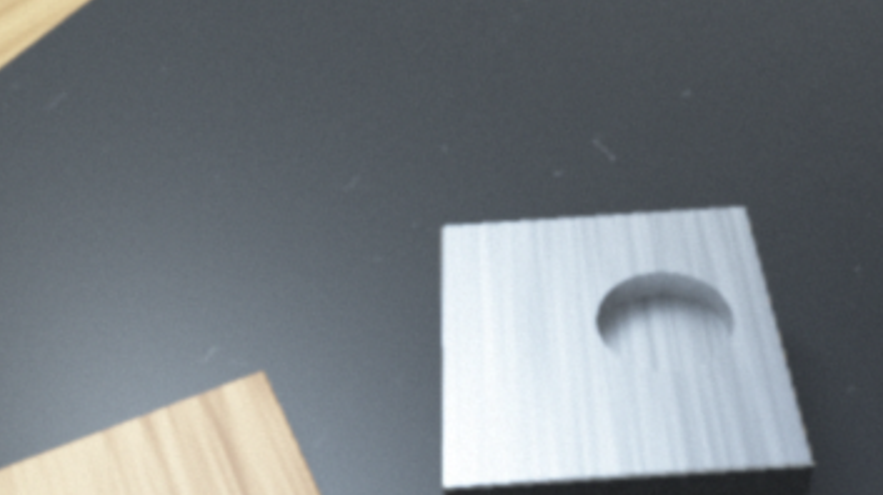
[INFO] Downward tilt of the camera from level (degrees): 43
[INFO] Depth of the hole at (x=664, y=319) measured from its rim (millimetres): 7
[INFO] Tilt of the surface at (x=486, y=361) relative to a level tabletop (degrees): 0
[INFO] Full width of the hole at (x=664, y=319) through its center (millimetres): 27
